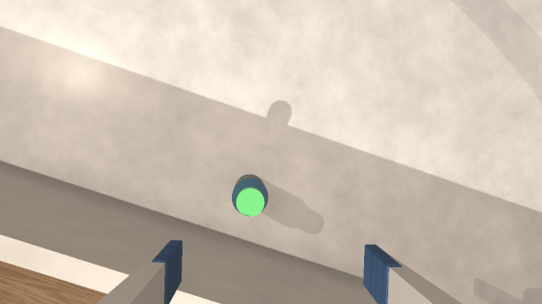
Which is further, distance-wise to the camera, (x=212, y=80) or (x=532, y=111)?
(x=532, y=111)

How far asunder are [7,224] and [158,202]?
0.198 meters

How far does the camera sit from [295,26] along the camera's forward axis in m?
0.490

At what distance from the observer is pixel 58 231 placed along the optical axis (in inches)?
12.30

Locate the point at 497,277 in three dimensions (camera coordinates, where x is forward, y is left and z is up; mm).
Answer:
(511, -341, -189)

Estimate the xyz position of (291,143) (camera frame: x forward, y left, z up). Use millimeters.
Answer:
(489, -30, 13)

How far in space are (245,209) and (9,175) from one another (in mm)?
325

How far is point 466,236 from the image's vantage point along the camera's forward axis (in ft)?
1.665

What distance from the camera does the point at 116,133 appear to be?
47.2cm

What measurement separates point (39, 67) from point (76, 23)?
3.17 inches

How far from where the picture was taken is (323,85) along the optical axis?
1.617 feet

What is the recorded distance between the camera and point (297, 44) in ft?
1.608

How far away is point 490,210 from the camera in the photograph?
51.0 cm

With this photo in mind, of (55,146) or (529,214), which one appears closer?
(55,146)

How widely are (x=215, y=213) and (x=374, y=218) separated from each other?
0.766 feet

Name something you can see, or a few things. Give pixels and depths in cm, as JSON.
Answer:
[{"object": "bottle", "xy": [250, 196], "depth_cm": 35.4}]

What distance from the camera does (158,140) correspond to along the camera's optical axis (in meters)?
0.476
